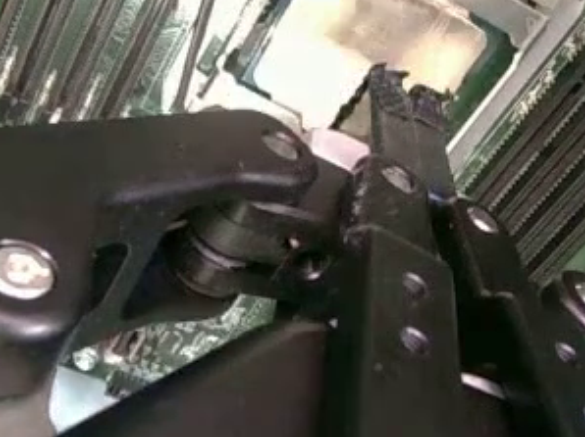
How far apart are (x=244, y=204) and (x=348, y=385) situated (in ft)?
0.122

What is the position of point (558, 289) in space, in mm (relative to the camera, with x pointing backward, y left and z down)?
(-116, -40, 11)

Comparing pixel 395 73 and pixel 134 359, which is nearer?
pixel 395 73

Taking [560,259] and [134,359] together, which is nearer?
[560,259]

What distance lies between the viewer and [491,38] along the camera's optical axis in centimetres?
17.2

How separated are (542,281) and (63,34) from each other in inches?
5.63

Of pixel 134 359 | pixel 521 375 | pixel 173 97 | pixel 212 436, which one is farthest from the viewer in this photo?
pixel 134 359

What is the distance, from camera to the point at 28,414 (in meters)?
0.071

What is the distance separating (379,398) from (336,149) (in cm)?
6.6

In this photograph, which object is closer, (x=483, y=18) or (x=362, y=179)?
(x=362, y=179)

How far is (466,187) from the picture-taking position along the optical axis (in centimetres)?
20.3

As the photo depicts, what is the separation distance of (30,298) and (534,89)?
14.7 centimetres

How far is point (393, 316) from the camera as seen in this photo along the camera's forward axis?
0.085 m

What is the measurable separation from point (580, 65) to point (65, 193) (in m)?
0.139

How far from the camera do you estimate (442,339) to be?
3.35 inches

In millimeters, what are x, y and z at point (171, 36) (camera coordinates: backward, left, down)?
(-181, 28, -43)

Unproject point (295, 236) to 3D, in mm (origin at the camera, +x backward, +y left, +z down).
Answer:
(-111, -1, 2)

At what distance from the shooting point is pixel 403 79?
0.175m

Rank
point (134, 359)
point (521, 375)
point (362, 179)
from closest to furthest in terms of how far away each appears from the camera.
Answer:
point (521, 375), point (362, 179), point (134, 359)

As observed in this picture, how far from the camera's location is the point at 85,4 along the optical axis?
176mm

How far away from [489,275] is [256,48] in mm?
91

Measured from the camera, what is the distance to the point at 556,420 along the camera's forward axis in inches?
3.19

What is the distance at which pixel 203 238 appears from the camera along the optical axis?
0.349 feet
